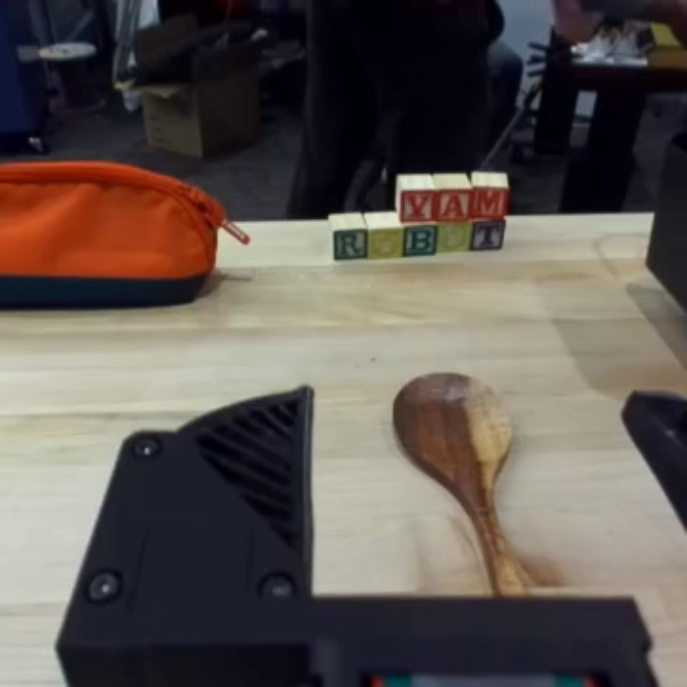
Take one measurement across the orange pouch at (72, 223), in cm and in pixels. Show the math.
Real size ≈ 10.6 cm
Opposite edges: (72, 162), (74, 305)
Apparent size = √((74 - 72)² + (305 - 162)²) = 143 px
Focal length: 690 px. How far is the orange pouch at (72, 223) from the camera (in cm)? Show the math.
Depth = focal length × real size / apparent size = 690 × 10.6 / 143 = 51.1 cm
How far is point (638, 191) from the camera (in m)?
2.702
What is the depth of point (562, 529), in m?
0.363
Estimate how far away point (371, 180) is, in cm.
264.3
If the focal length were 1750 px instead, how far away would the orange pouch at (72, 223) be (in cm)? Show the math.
Depth = focal length × real size / apparent size = 1750 × 10.6 / 143 = 129.7 cm
